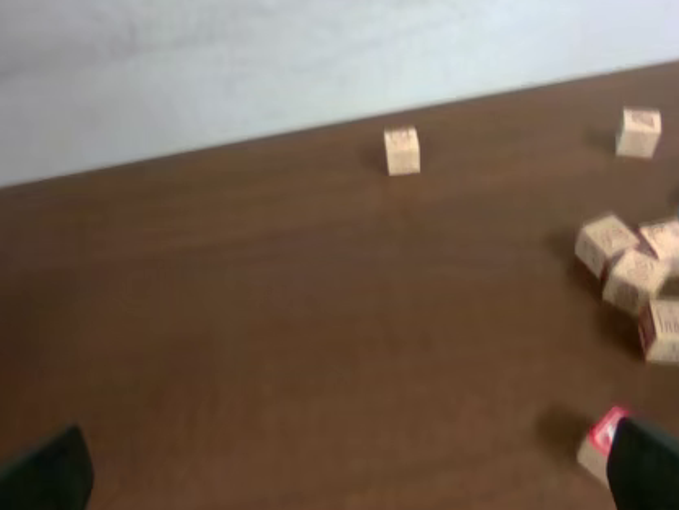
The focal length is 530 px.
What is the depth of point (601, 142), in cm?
49.6
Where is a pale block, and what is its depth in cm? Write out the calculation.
Position in the image: (642, 121)
Opposite edges: (636, 157), (641, 110)
Apparent size = √((641 − 636)² + (157 − 110)²) = 47 px
Real size ≈ 4.1 cm
Depth = focal length × real size / apparent size = 530 × 4.1 / 47 = 46.2 cm
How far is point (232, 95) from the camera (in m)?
0.548
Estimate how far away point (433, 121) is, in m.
0.552
